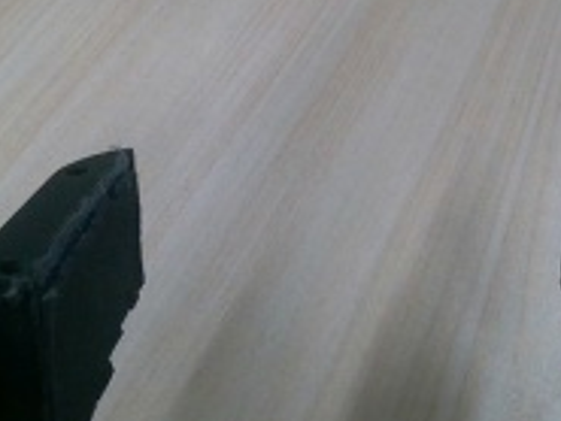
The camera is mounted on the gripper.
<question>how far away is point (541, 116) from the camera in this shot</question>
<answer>15.4cm</answer>
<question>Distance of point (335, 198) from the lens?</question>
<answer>14.4cm</answer>
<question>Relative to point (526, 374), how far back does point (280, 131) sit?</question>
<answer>2.4cm</answer>
